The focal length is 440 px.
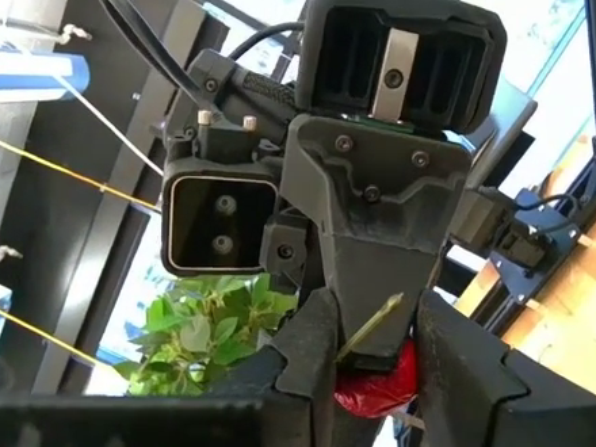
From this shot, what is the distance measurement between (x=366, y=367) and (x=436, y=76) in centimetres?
9.3

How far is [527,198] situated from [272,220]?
53.4cm

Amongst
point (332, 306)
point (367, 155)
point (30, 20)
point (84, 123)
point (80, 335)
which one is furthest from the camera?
point (80, 335)

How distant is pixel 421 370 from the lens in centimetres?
9.2

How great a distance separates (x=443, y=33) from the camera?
0.13m

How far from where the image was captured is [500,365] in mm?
65

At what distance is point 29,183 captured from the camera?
2864 mm

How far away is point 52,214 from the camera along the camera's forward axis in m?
2.90

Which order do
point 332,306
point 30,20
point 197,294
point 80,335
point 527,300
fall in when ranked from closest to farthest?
point 332,306 < point 197,294 < point 527,300 < point 30,20 < point 80,335

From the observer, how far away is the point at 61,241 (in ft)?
9.68

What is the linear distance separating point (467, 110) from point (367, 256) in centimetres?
6.2

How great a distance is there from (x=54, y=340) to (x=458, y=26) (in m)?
3.59

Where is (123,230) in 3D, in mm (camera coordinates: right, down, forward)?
(-1090, 49, 2866)

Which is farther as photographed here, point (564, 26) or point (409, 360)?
point (564, 26)

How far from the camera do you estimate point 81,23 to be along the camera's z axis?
8.141 ft

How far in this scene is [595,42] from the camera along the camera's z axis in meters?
0.47

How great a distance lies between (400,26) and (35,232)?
3302 mm

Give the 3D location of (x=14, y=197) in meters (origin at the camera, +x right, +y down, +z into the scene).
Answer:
(-1.777, -0.164, 2.910)

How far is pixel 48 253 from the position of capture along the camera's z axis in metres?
2.99

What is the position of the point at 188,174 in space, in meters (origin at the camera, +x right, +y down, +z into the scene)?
(-0.042, -0.019, 0.175)

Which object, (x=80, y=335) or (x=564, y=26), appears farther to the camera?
(x=80, y=335)

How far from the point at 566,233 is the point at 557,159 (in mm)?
176

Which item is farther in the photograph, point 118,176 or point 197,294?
point 118,176
